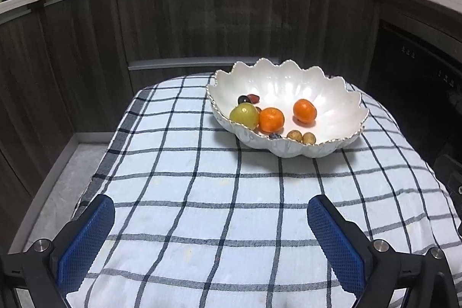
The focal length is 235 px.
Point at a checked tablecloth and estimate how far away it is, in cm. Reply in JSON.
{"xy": [213, 214], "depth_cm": 27.0}
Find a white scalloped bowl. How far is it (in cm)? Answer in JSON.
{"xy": [328, 96], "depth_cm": 43.4}
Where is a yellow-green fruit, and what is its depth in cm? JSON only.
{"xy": [244, 114], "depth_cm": 36.1}
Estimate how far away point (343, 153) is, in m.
0.34
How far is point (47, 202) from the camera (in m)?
0.80
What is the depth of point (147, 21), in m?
0.75
